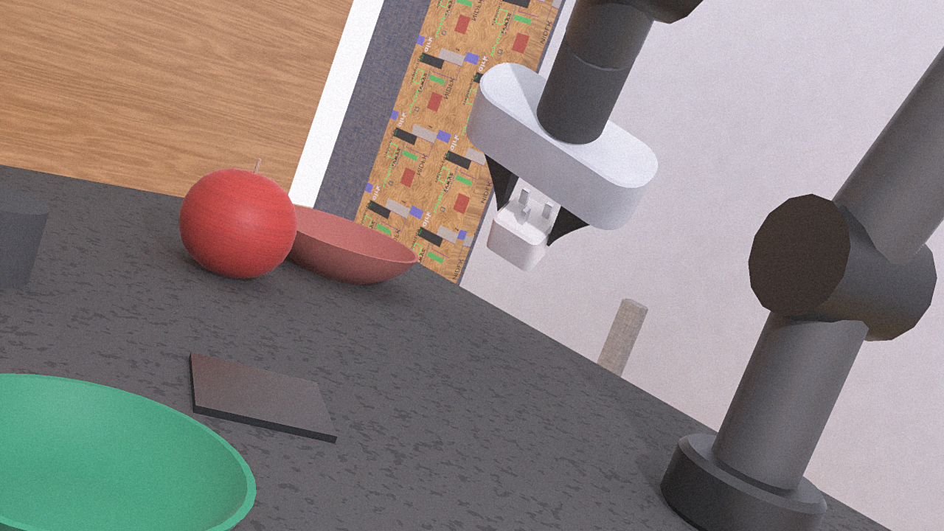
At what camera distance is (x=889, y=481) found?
3066 mm

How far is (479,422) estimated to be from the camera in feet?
1.87

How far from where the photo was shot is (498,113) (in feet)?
2.31

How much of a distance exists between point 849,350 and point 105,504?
368 millimetres

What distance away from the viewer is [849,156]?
339.9 centimetres

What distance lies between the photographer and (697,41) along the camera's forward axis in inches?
160.09

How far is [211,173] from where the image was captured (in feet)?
2.17

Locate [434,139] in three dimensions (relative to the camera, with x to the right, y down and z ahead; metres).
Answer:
(-0.083, -0.280, 2.244)

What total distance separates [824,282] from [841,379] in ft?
0.20

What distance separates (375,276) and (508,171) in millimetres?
128

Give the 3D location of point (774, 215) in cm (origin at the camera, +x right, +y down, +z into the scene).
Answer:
(16.0, -2.6, 53.5)

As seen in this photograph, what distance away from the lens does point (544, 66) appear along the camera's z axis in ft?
15.89

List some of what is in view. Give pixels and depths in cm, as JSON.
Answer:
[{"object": "bowl", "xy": [343, 259], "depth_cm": 74.0}]

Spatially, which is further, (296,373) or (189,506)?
(296,373)

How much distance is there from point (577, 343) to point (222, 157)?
3.35 meters

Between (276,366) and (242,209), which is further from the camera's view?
(242,209)

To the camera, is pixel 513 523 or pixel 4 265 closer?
pixel 513 523

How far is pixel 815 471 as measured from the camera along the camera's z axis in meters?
3.27
